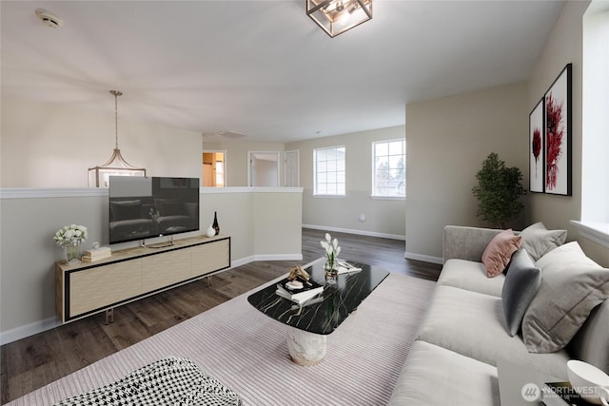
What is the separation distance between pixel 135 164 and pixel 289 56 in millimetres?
3934

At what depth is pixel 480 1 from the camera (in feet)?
5.86

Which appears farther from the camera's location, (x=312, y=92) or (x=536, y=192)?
(x=312, y=92)

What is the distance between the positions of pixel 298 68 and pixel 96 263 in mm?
2763

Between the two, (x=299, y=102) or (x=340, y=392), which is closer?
(x=340, y=392)

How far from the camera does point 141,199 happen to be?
250 cm

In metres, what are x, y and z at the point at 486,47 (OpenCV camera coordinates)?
(1.77, -1.52, 2.35)

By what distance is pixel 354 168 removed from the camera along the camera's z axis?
6117mm

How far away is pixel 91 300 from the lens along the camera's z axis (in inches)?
79.3

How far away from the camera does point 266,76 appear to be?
297 centimetres

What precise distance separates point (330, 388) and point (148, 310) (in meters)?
1.91

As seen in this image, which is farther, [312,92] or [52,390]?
[312,92]

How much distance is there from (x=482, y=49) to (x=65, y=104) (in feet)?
18.6

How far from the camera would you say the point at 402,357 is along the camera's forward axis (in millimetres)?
1695

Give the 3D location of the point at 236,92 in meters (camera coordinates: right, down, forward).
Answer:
(-0.98, -1.58, 3.46)

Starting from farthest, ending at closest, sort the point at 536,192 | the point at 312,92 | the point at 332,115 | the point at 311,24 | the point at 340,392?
the point at 332,115 > the point at 312,92 > the point at 536,192 > the point at 311,24 > the point at 340,392

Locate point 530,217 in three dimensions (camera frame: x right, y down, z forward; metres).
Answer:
(2.86, 0.18, 3.06)

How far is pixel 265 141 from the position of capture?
713 centimetres

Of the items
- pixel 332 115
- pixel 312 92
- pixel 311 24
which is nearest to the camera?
pixel 311 24

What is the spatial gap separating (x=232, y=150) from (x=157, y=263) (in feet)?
17.0

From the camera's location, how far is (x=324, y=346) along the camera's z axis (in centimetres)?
166

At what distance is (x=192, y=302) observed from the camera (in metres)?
2.52

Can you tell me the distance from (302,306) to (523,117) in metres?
3.69
